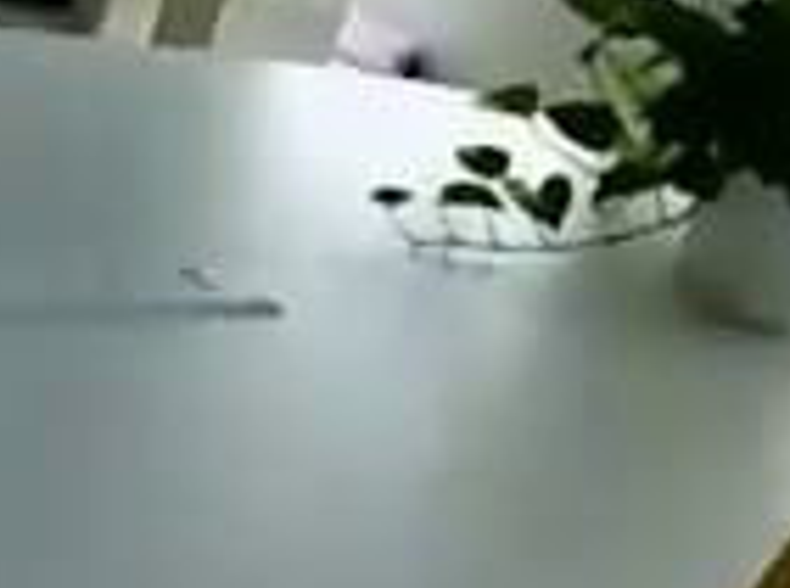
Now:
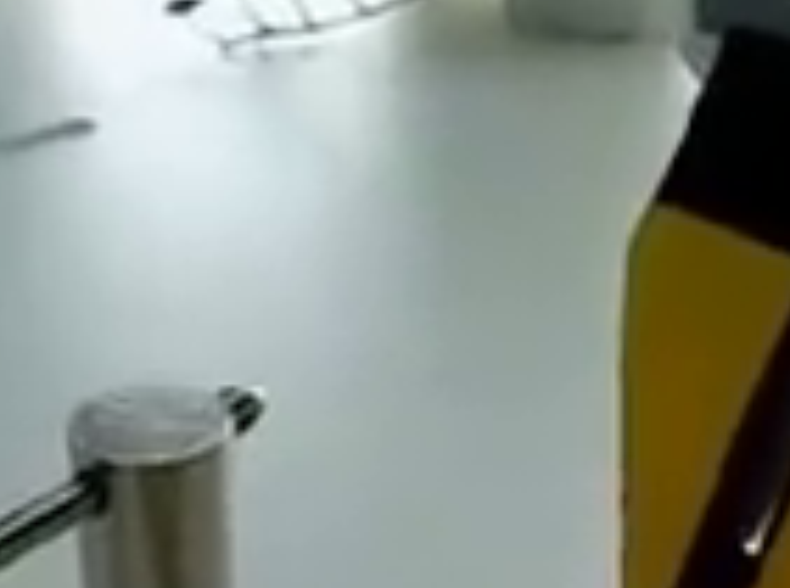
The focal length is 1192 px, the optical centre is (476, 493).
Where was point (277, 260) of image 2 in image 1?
[403, 520]
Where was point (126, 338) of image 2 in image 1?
[264, 565]
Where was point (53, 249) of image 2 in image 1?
[221, 444]
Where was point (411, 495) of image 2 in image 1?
out of view
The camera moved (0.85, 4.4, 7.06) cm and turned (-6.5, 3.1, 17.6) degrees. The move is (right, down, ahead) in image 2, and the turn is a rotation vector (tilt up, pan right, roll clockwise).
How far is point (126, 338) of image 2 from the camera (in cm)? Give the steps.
Same point in image 1: (264, 565)
Lens distortion: too large to triangulate
Depth by eye ≈ 30.3 cm
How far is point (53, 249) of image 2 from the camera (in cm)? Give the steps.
Same point in image 1: (221, 444)
Lens distortion: too large to triangulate
Depth by eye ≈ 35.8 cm
